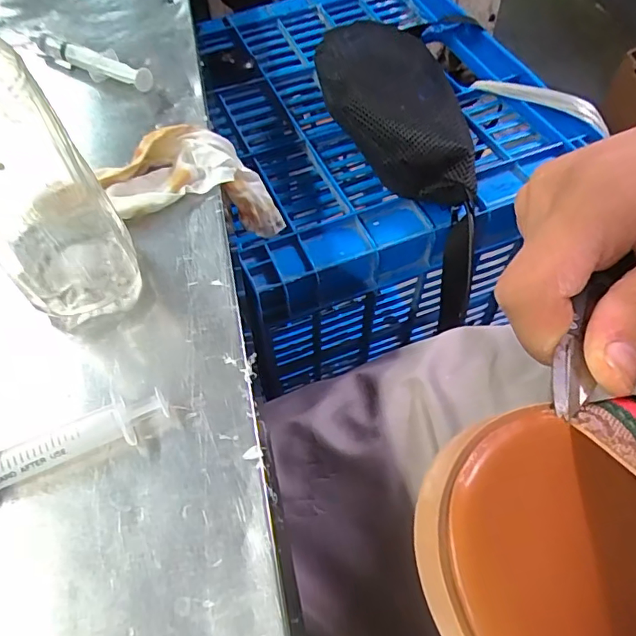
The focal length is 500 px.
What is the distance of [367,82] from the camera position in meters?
0.490

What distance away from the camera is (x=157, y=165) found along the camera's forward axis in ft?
1.159

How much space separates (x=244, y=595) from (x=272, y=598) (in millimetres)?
12

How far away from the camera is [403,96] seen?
49.4 centimetres

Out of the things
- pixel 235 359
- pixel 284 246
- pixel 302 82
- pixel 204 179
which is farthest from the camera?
pixel 302 82

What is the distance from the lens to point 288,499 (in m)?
0.374

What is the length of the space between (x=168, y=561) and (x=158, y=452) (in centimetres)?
4.9

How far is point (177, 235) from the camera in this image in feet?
1.042

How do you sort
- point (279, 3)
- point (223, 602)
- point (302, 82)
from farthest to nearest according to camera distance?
point (279, 3) → point (302, 82) → point (223, 602)

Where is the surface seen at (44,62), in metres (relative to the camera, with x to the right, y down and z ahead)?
(-0.241, -0.225, 0.444)

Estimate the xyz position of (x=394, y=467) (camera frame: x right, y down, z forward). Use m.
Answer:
(0.053, 0.103, 0.348)

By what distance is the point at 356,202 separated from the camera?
485mm

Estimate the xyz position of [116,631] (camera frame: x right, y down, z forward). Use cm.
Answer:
(-8.1, 12.7, 20.4)

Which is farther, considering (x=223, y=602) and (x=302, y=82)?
(x=302, y=82)

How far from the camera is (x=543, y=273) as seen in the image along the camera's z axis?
6.02 inches

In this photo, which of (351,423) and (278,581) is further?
(351,423)

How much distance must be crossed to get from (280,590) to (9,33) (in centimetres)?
51.7

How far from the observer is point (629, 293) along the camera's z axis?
152 mm

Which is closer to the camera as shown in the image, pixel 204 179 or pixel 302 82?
pixel 204 179

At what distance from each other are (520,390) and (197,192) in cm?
24.8

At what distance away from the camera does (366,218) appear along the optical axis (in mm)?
468

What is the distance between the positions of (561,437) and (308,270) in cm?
32.1

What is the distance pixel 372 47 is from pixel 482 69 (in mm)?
175
